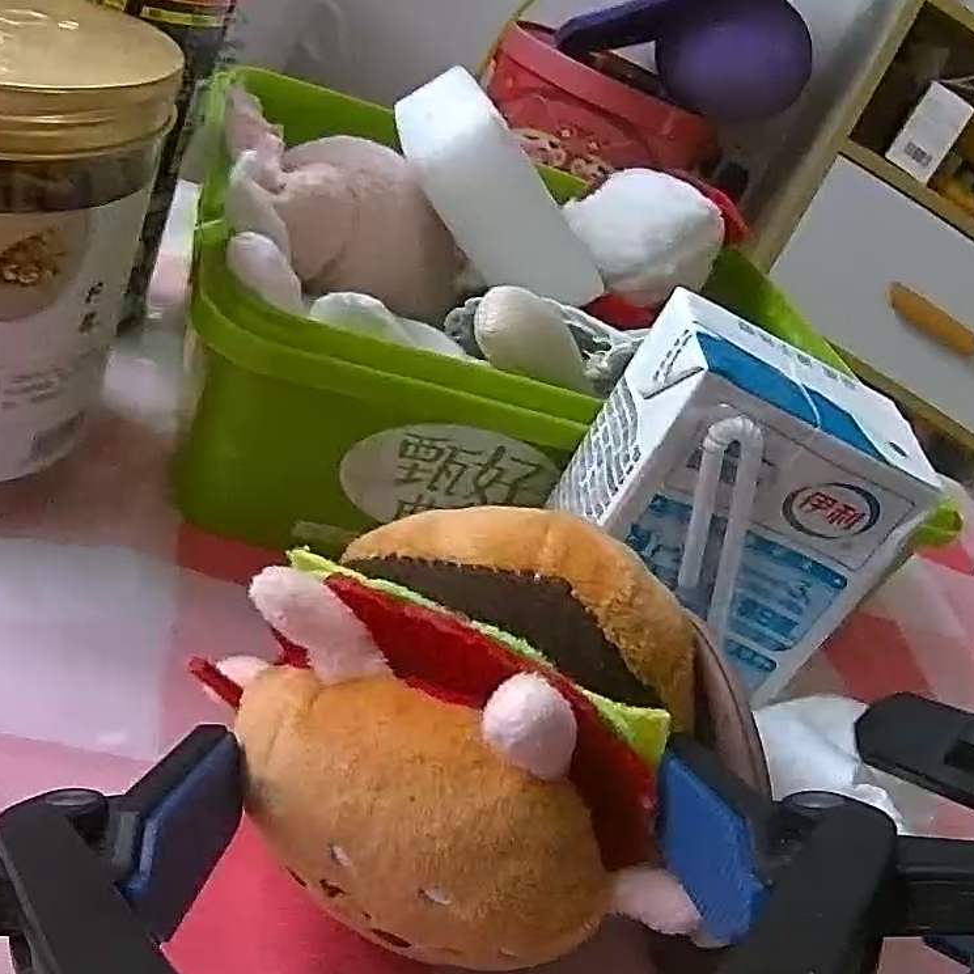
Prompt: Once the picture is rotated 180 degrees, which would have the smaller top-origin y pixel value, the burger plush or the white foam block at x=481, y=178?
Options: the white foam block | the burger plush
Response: the burger plush

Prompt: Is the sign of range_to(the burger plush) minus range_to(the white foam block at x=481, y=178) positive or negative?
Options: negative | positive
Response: negative

